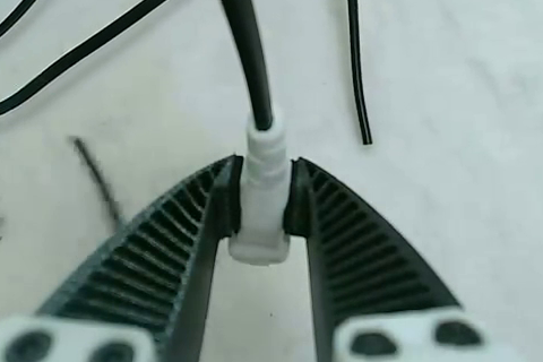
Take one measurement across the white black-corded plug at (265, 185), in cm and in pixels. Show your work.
True size ≈ 1.2 cm
Edge pixels: (241, 182), (288, 189)
Size in the image = sqrt((288 - 241)^2 + (189 - 182)^2) = 48 px
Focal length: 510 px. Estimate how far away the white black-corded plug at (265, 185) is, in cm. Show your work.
Distance = focal length * true size / size in the image = 510 * 1.2 / 48 = 12.8 cm
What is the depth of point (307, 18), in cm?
19.7
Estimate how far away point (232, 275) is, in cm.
18.1
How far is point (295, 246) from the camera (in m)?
0.18
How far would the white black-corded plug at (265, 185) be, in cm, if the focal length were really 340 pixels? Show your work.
Distance = focal length * true size / size in the image = 340 * 1.2 / 48 = 8.5 cm
